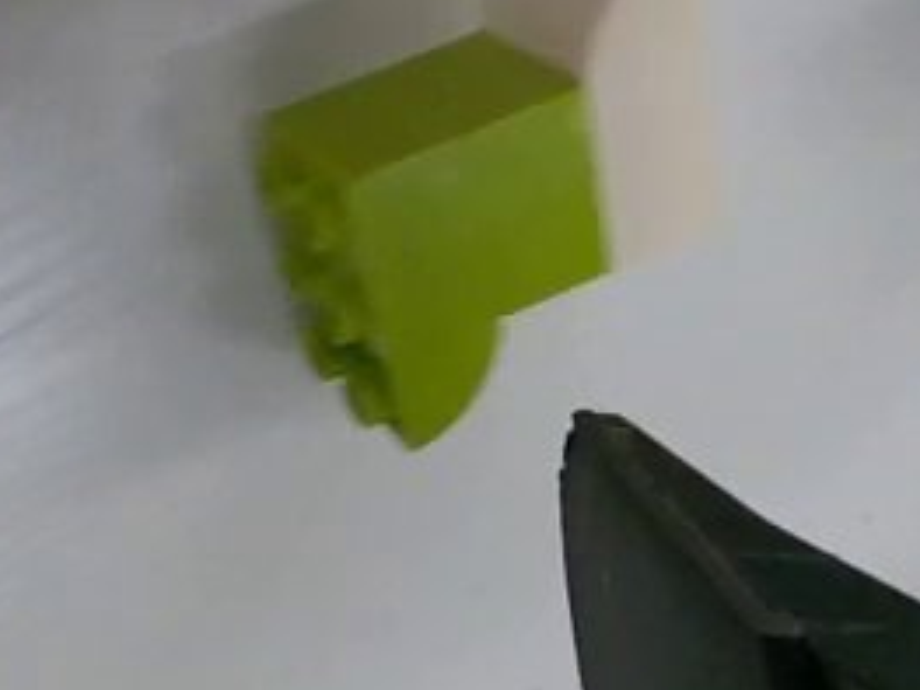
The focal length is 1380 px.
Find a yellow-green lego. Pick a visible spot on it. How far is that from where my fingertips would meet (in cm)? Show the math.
Where the fingertips would meet: at (234, 440), depth ~ 14.9 cm
Yellow-green lego: at (435, 201), depth ~ 19.3 cm
Forward = object depth - fingertip depth = 19.3 - 14.9 = 4.4 cm
Right of the fingertips ~ 2.6 cm
Down from the fingertips ~ -2.9 cm
Distance = sqrt(forward**2 + right**2 + down**2) = sqrt(4.4**2 + 2.6**2 + (-2.9)**2) = 5.9 cm
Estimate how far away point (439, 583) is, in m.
0.264
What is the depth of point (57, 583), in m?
0.231
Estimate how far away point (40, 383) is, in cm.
21.4
